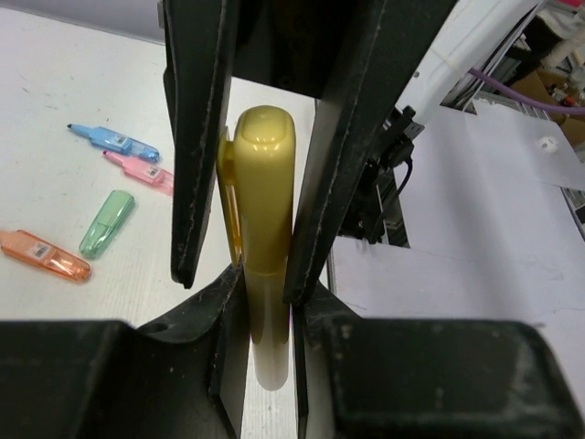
Question: For this image, determine the depth of the spot at (x=333, y=240).
Options: 5.0 cm | 8.6 cm
Answer: 8.6 cm

Question: For this image, determine the depth of the spot at (x=539, y=264).
Options: 56.8 cm | 102.2 cm
Answer: 56.8 cm

Question: For this image, determine the depth of the spot at (x=340, y=234).
Options: 189.9 cm | 95.5 cm | 48.0 cm | 377.7 cm
Answer: 48.0 cm

Question: For this image, determine the depth of the spot at (x=126, y=166).
Options: 81.6 cm | 43.5 cm
Answer: 43.5 cm

Question: For this image, determine the depth of the spot at (x=469, y=200).
Options: 27.3 cm | 60.2 cm
Answer: 60.2 cm

Question: For this image, determine the depth of the spot at (x=455, y=144).
Options: 67.6 cm | 37.9 cm
Answer: 67.6 cm

Question: How far into the scene is the spot at (x=122, y=172), counting from the camera?
Options: 118.0 cm | 44.0 cm | 72.0 cm
Answer: 44.0 cm

